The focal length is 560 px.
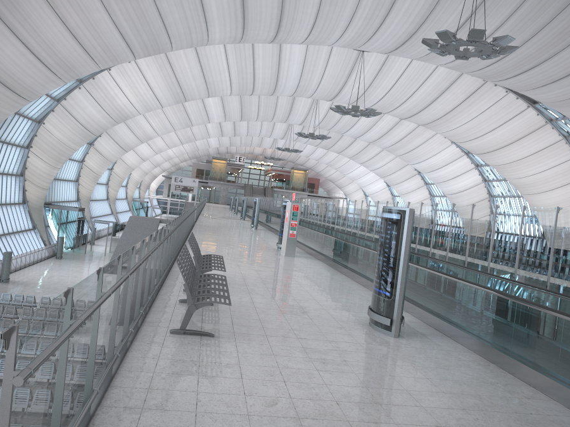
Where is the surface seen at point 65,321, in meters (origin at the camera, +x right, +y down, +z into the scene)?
(-1.30, 0.64, 3.39)

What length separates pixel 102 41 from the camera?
93.4 feet

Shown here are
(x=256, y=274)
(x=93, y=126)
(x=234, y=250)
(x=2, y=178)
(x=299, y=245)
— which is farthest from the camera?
(x=93, y=126)

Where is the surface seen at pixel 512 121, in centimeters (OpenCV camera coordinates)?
(1945, -792, 4750)

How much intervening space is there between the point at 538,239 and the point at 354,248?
6.12 meters

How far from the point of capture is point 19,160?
4369 centimetres

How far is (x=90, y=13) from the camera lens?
26433 millimetres

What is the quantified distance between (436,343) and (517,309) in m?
1.44

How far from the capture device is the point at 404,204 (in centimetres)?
1595

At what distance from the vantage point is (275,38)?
108 ft

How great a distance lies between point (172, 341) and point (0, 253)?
3659cm

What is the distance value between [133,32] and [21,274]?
61.7ft

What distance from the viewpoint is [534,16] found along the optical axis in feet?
92.4

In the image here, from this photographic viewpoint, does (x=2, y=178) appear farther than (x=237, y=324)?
Yes

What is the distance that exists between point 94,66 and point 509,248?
1057 inches

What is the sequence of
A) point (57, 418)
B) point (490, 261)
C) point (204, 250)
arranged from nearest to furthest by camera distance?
point (57, 418), point (490, 261), point (204, 250)

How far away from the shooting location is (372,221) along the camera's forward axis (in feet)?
62.0

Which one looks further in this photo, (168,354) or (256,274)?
(256,274)

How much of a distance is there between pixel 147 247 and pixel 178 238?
26.4 feet

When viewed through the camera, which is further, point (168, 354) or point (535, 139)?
point (535, 139)

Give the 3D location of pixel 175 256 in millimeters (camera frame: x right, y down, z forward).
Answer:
(-2860, 1128, 14826)

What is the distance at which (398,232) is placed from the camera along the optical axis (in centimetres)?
816

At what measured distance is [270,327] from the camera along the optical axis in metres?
7.79
